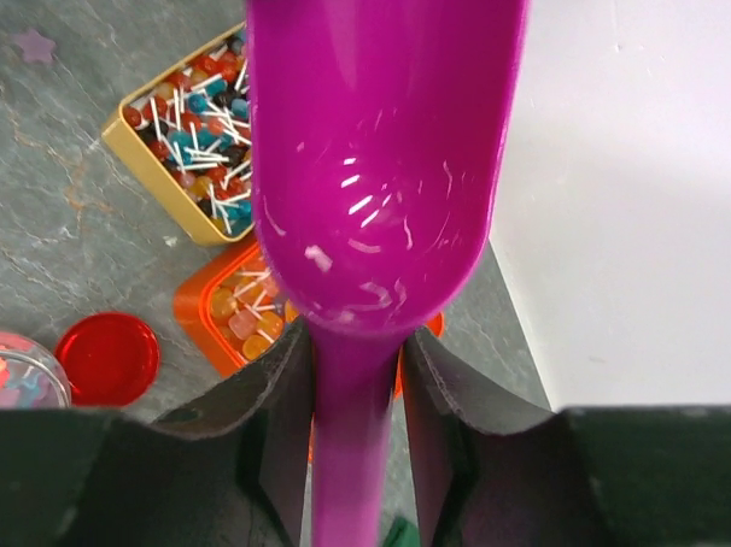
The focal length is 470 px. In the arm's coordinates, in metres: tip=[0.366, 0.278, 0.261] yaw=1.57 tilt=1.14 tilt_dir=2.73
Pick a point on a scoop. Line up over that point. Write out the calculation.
Scoop: at (384, 68)
Where the gripper would land: (138, 322)
Offset right in the picture ≈ -0.026 m, after correcting for the viewing angle (in raw pixels, the point is right of the landing spot)
Offset up in the picture ≈ 0.059 m
Picture right, in the arm's axes = (cos(yaw), sin(yaw)) = (cos(1.57), sin(1.57)) = (0.001, 1.000)
Picture up, in the arm's axes = (-sin(yaw), cos(yaw)) = (-1.000, 0.001)
Move = offset right · picture right + offset up · picture up = -0.026 · (0.001, 1.000) + 0.059 · (-1.000, 0.001) = (-0.059, -0.026) m
New position = tip + move = (0.366, 0.278) + (-0.059, -0.026) = (0.307, 0.252) m
Length of the move = √((-0.059)² + (-0.026)²) = 0.064 m
Lined up already (within 0.02 m)? 0.064 ≥ 0.02, so no
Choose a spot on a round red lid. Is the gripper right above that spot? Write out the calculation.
Round red lid: at (107, 353)
Where the gripper would land: (138, 322)
Offset right in the picture ≈ -0.017 m
Offset up in the picture ≈ -0.021 m
Picture right, in the arm's axes = (cos(yaw), sin(yaw)) = (cos(1.57), sin(1.57)) = (0.001, 1.000)
Picture up, in the arm's axes = (-sin(yaw), cos(yaw)) = (-1.000, 0.001)
Move = offset right · picture right + offset up · picture up = -0.017 · (0.001, 1.000) + (-0.021) · (-1.000, 0.001) = (0.021, -0.017) m
New position = tip + move = (0.366, 0.278) + (0.021, -0.017) = (0.387, 0.261) m
Length of the move = √(0.021² + (-0.017)²) = 0.027 m
Lined up (within 0.02 m)? 0.027 ≥ 0.02, so no
